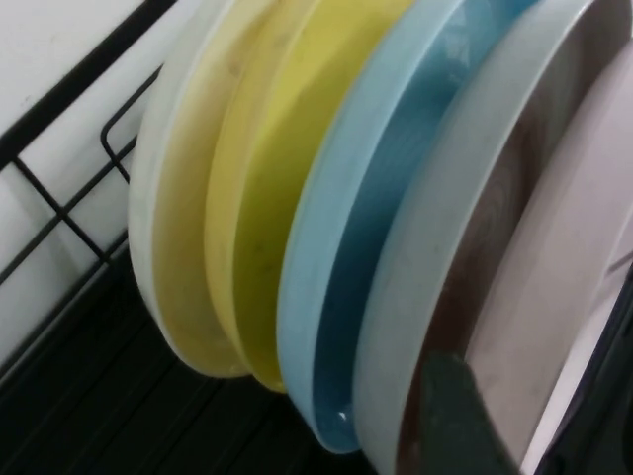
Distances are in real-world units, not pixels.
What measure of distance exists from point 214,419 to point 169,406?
0.96 inches

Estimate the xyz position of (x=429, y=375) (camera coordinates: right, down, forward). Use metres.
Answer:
(0.019, 0.023, 0.103)

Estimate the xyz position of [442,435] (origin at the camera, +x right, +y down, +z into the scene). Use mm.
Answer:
(17, 27, 83)

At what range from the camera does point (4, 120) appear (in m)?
0.270

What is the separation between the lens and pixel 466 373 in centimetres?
10.2

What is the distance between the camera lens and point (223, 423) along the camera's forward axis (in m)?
0.312

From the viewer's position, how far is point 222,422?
313 millimetres

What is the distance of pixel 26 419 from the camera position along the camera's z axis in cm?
31.4

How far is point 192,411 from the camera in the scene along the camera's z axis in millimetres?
313

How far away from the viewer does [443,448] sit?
0.264 feet

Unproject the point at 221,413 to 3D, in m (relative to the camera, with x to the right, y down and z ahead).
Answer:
(-0.051, 0.088, 0.314)

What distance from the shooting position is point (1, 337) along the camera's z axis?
0.318 m

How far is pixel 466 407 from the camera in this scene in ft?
0.298
